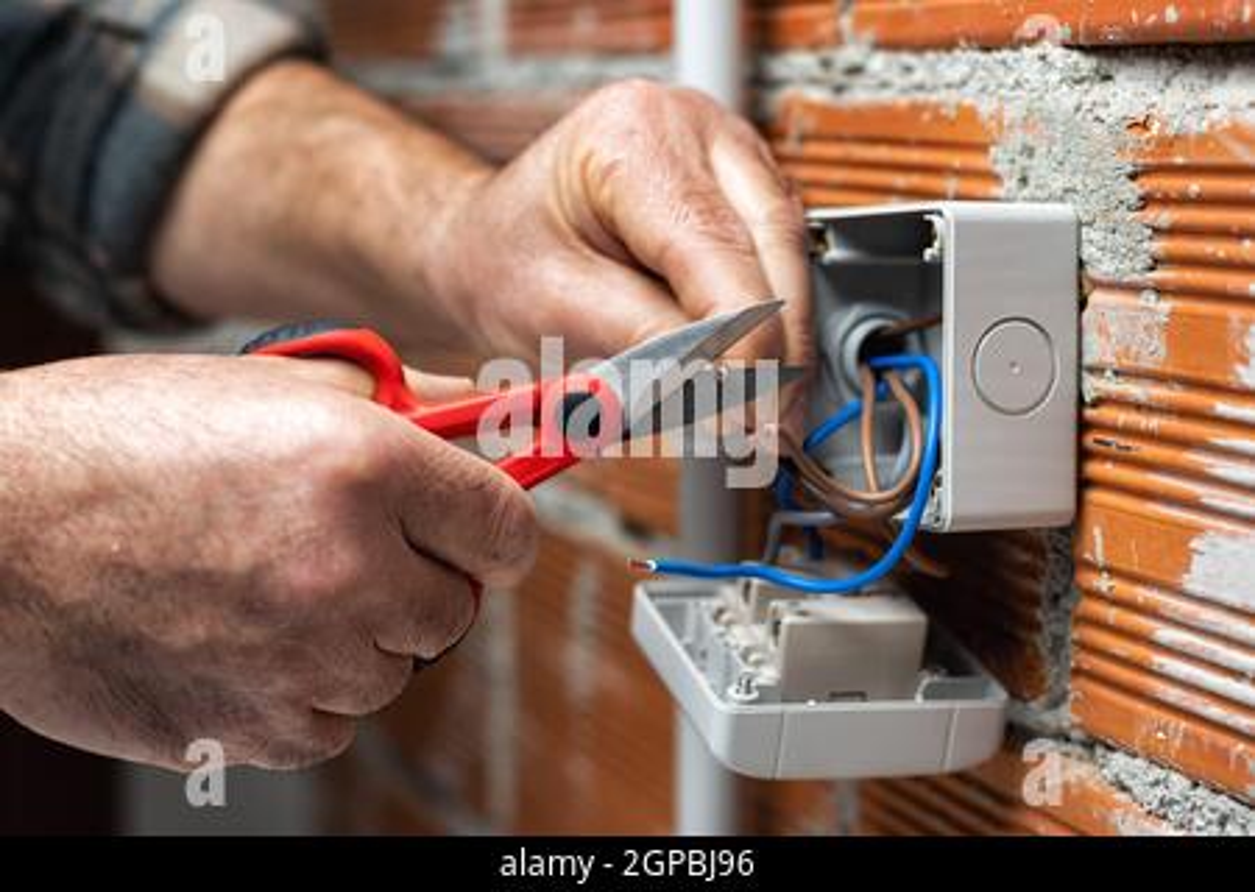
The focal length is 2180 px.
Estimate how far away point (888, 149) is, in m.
0.578
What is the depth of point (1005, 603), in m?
0.550
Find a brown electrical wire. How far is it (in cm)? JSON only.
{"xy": [874, 494], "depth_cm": 52.2}
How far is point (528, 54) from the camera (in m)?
0.789
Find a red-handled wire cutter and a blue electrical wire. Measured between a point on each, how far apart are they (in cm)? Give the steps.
Red-handled wire cutter: at (561, 402), depth ≈ 50.9 cm
Blue electrical wire: at (815, 441), depth ≈ 55.7 cm
Difference in the image plane ≈ 6.4 cm
Depth difference = 55.7 - 50.9 = 4.8 cm
Total distance = √(difference in the image plane² + depth difference²) = √(6.4² + 4.8²) = 8.0 cm
